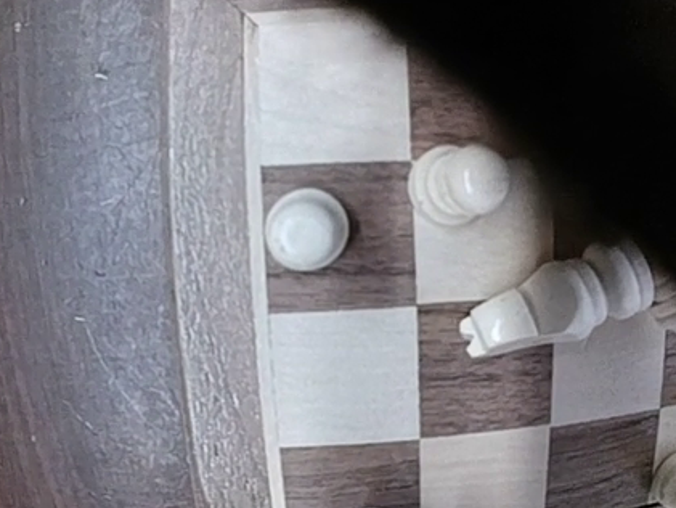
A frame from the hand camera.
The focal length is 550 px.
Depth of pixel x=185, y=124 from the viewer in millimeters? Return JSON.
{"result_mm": 108}

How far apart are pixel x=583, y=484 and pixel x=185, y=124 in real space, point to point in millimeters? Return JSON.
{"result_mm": 123}

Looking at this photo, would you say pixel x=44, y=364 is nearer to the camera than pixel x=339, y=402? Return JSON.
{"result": false}

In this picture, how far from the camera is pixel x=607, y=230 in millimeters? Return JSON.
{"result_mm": 110}

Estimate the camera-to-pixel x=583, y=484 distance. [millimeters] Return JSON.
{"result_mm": 115}

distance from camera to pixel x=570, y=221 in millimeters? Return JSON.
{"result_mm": 110}

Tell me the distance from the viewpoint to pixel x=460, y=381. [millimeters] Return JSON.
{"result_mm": 113}

